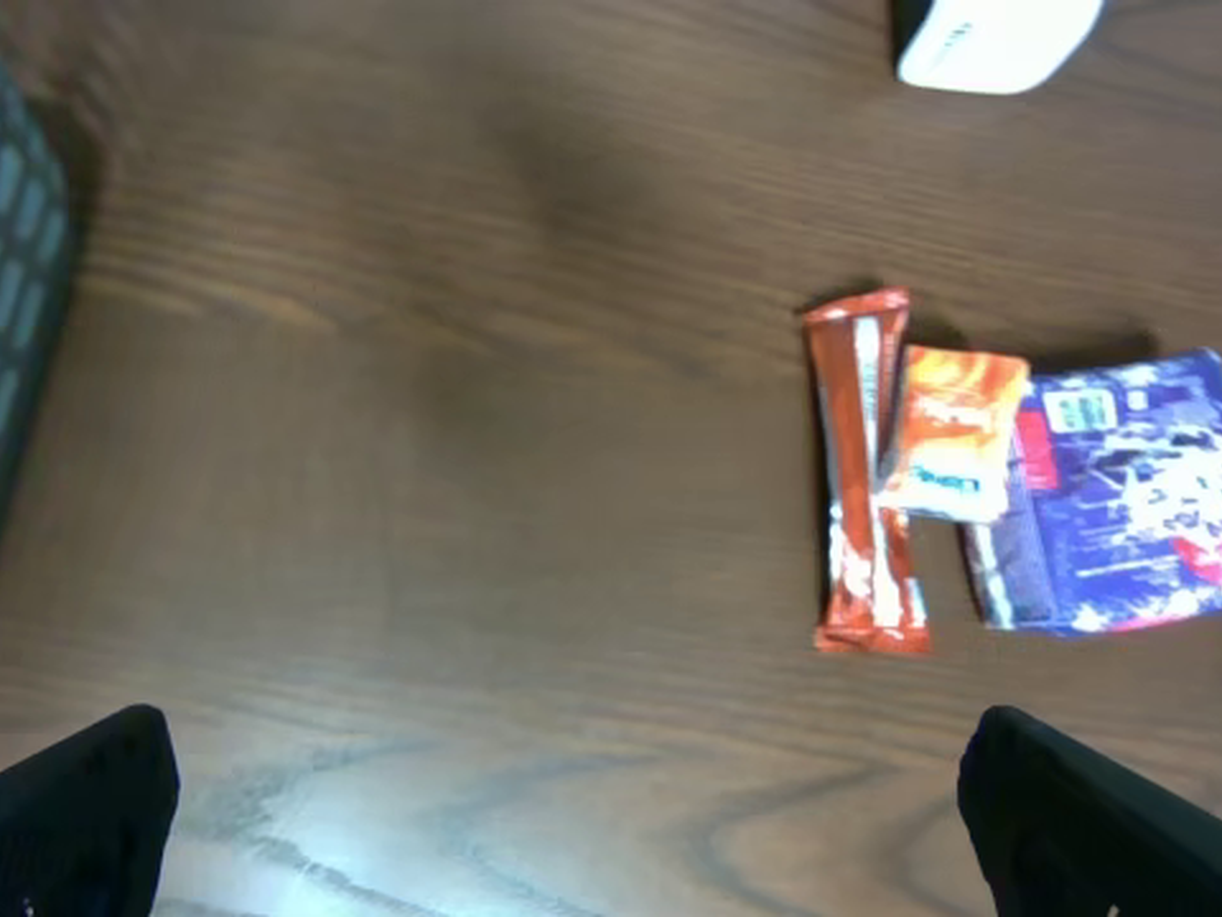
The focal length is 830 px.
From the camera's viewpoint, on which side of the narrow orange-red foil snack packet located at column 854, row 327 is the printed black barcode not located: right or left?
left
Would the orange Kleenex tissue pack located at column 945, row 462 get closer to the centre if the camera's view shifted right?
yes
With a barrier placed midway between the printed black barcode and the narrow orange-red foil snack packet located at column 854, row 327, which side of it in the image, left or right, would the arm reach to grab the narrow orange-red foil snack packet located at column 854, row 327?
left
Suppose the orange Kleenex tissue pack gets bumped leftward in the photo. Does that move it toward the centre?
yes
